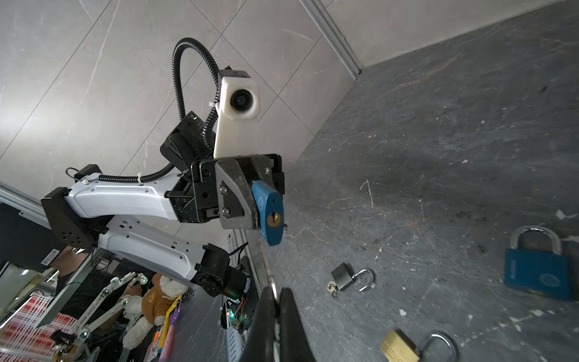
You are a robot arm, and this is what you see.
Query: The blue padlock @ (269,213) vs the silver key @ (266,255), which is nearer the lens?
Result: The blue padlock.
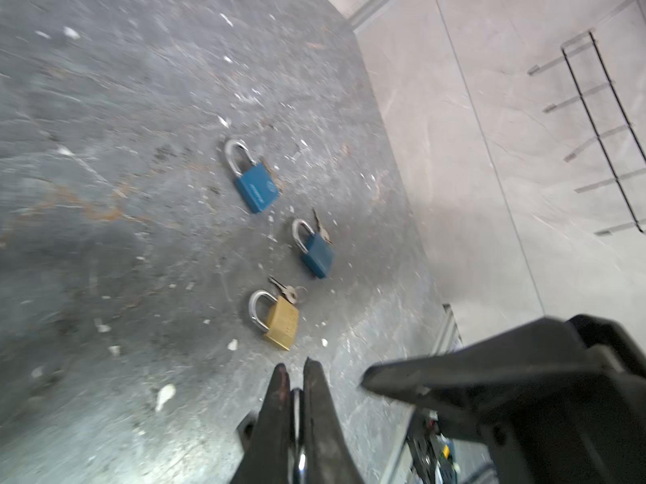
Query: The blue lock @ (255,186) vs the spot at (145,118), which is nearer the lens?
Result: The spot at (145,118).
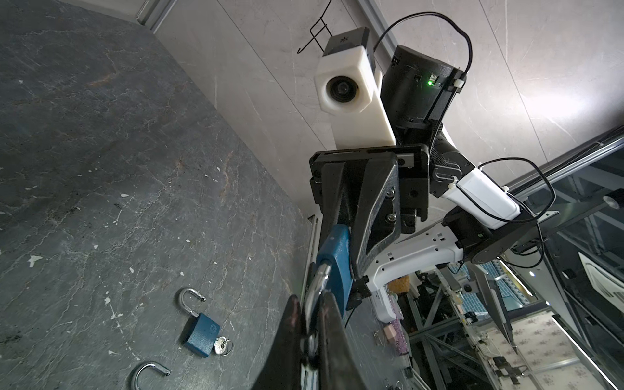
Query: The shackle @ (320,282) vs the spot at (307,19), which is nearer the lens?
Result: The shackle @ (320,282).
